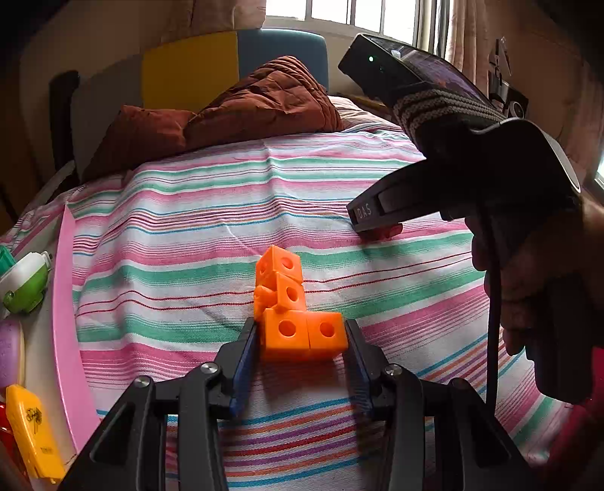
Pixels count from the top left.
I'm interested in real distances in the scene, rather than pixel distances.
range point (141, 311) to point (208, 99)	0.870 m
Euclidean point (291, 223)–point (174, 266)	0.100 m
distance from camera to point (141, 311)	0.116 m
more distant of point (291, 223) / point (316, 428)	point (291, 223)
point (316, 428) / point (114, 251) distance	0.199 m
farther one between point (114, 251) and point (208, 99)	point (208, 99)
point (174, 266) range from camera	0.151 m
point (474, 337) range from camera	0.120 m
